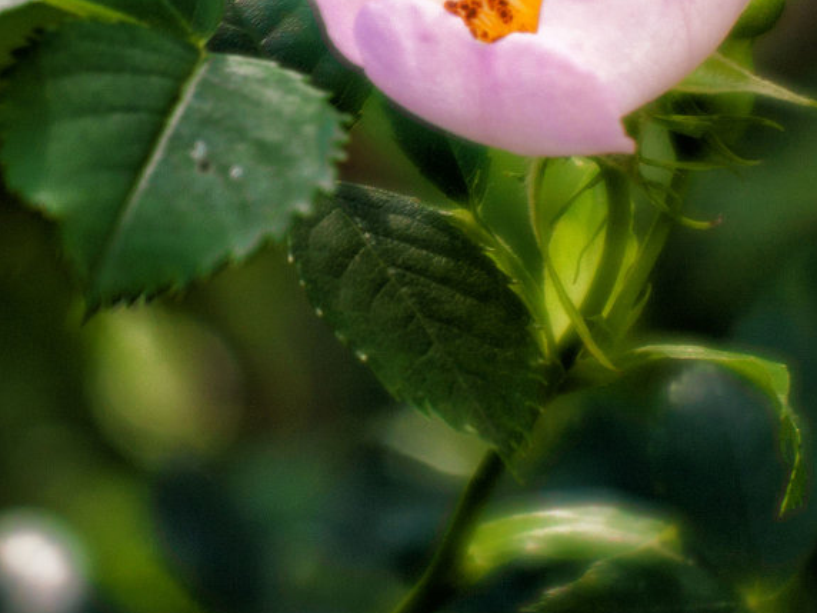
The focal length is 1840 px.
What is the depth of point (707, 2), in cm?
14.1
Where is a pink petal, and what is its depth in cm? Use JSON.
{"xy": [486, 82], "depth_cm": 13.8}
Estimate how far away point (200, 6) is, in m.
0.151
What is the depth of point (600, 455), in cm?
22.5
